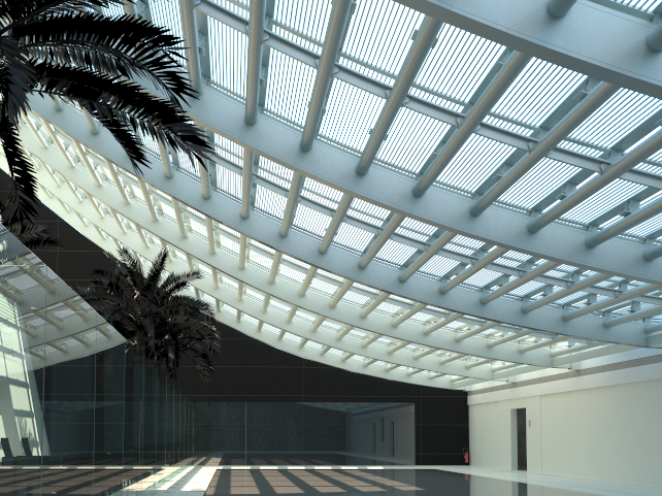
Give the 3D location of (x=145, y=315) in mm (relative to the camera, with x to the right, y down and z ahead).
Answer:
(-5517, 1993, 26548)

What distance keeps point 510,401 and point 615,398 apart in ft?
29.5

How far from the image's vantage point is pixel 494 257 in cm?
1649

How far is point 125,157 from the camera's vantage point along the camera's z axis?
20.3 m

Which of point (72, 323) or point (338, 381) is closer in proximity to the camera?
point (72, 323)

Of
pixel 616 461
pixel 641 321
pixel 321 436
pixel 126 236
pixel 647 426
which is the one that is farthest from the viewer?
pixel 321 436

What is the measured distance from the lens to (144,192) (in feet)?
76.1

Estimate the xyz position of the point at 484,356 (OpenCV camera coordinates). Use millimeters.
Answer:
(4498, 3199, 26493)

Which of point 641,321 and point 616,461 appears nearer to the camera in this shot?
point 641,321

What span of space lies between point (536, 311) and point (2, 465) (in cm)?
1618

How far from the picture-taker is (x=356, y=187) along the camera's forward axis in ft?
47.3

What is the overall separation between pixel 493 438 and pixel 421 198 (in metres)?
22.8

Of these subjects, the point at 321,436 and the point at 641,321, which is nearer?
the point at 641,321

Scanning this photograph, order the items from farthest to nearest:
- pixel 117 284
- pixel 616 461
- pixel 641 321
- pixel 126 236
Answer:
1. pixel 126 236
2. pixel 117 284
3. pixel 616 461
4. pixel 641 321

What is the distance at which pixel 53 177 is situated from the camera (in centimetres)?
3122

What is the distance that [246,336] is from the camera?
38.5 m

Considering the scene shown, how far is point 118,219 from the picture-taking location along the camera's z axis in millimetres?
30170

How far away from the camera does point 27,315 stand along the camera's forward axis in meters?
6.85

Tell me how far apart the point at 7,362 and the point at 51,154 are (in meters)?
21.3

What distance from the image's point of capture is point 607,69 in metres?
8.54

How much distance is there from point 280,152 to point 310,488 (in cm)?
1010

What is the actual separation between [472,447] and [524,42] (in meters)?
31.6

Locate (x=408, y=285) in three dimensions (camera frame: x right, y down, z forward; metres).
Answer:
(1.75, 0.86, 20.42)
